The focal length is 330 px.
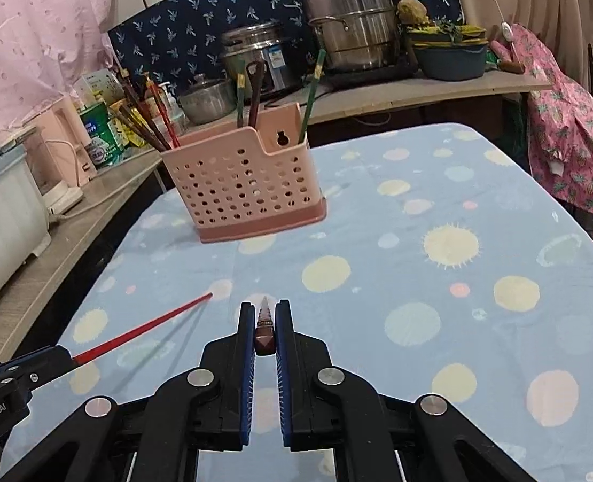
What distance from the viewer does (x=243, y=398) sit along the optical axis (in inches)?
2.92

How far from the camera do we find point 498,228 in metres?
0.321

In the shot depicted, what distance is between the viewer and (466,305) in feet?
0.857

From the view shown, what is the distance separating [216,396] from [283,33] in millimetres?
1126

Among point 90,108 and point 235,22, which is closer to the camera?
point 90,108

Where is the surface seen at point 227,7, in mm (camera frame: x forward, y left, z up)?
(1027, 247, 899)

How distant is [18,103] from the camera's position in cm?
63.9

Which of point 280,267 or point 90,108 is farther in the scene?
point 90,108

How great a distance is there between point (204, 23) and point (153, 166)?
77.6cm

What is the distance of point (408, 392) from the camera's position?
218 millimetres

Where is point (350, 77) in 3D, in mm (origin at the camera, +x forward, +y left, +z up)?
(860, -164, 466)

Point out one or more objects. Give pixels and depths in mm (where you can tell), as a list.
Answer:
- red chopstick (142, 328)
- rice cooker (259, 54): 911 mm
- dark brown chopstick (263, 327)

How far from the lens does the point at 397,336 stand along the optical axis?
0.859 ft

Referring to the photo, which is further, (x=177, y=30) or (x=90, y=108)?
(x=177, y=30)

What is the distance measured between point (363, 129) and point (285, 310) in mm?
756

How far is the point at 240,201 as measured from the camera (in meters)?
0.419

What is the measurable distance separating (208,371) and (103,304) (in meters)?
0.415

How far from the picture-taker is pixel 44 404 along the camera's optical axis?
10.64 inches
